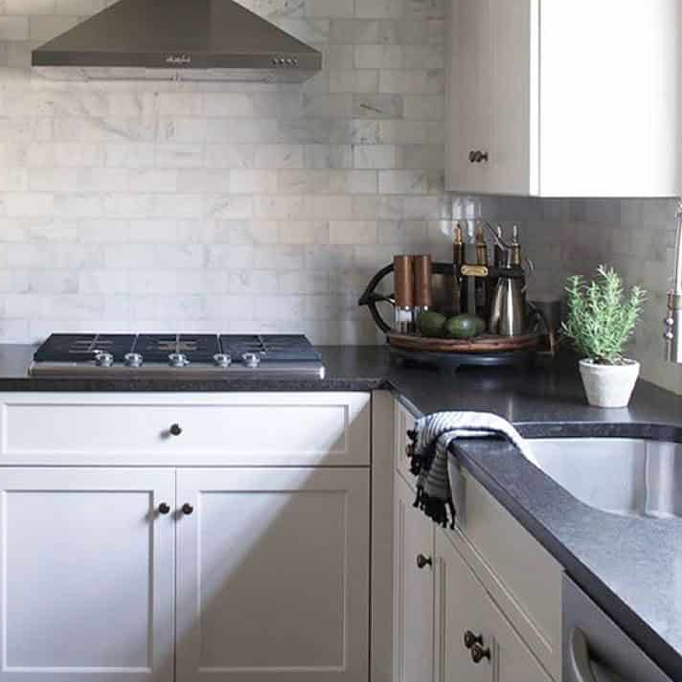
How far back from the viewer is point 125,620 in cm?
348

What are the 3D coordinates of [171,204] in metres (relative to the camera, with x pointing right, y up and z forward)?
(-0.52, 0.42, 4.03)

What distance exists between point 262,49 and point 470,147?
0.64m

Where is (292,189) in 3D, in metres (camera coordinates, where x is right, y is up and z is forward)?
(-0.15, 0.47, 4.06)

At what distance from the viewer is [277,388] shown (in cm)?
341

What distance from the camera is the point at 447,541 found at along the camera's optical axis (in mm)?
2667

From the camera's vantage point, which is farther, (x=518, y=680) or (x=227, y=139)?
(x=227, y=139)

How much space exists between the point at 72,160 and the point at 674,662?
10.3ft

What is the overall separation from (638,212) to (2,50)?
77.1 inches

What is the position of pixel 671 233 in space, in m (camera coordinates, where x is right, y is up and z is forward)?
(0.82, 0.27, 3.23)

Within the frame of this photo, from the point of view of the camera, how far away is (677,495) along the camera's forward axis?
2705 millimetres

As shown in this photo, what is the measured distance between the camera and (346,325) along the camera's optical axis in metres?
4.11

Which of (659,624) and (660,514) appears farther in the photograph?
(660,514)

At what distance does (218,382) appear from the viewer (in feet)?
11.1

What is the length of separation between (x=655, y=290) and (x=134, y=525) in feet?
4.86

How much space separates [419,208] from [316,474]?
1.05 meters

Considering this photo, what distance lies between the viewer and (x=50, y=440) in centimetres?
342

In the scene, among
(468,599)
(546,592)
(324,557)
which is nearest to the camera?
(546,592)

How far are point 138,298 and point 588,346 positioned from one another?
156cm

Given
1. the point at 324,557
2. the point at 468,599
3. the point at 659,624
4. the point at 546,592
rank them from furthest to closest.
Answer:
1. the point at 324,557
2. the point at 468,599
3. the point at 546,592
4. the point at 659,624

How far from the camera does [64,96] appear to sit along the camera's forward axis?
13.1 ft

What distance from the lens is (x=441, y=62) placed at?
4.06 metres
